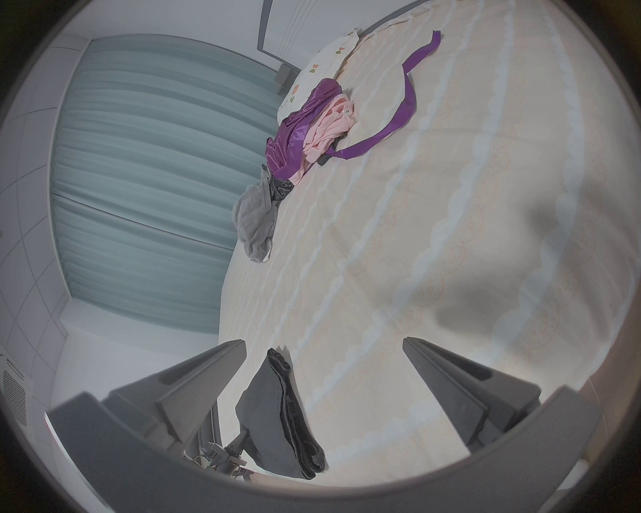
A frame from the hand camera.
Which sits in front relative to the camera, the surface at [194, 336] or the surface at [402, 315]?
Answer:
The surface at [402, 315]
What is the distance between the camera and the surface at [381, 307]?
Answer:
Approx. 14.9 centimeters
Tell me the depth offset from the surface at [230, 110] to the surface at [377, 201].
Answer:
Approx. -84.9 centimeters
